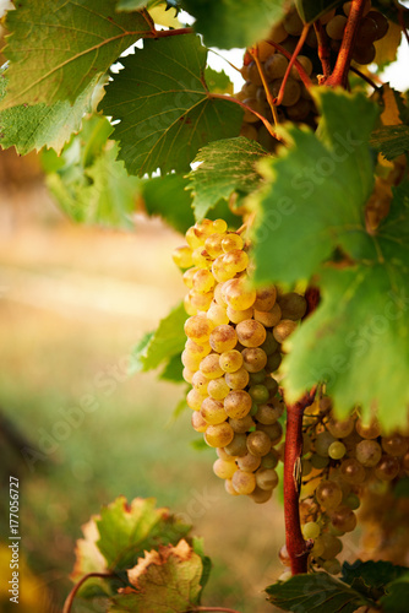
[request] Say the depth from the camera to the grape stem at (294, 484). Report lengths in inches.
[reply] 19.7 inches
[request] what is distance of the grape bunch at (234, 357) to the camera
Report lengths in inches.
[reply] 19.8 inches
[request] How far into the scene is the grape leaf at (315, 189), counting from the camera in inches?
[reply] 15.9 inches
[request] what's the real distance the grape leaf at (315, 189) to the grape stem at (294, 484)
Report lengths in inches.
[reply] 7.2 inches
